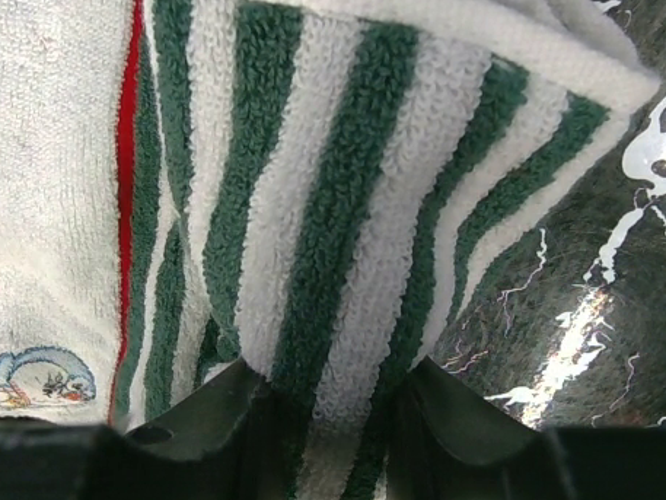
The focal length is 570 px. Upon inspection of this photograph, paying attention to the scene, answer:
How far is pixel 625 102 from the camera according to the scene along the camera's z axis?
0.087m

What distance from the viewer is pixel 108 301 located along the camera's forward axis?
6.93 inches

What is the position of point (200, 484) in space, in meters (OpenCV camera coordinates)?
(-0.010, 0.019, 0.045)

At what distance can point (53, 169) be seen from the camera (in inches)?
5.82

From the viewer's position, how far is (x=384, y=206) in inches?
3.47

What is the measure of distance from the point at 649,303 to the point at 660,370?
31 mm

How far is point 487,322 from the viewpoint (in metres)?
0.179

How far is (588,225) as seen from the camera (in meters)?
0.149

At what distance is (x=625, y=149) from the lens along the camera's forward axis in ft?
0.440

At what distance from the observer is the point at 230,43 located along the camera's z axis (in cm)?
8.2

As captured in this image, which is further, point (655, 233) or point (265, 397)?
point (655, 233)

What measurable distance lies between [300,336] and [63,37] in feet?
0.292

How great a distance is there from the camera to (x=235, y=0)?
78mm

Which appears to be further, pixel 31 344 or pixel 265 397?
pixel 31 344

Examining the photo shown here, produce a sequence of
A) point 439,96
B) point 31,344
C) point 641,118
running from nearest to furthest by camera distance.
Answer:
point 439,96, point 641,118, point 31,344

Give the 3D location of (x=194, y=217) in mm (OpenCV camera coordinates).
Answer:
(-25, -6, 102)

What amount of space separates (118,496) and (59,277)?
153 mm

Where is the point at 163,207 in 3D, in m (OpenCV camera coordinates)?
(-0.043, -0.011, 0.146)

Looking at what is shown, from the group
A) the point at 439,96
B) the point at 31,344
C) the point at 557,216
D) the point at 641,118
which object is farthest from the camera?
the point at 31,344

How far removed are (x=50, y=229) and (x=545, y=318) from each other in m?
0.147

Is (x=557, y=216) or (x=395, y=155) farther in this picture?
(x=557, y=216)

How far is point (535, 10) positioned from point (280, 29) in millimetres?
38

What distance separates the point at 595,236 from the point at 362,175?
0.093 m
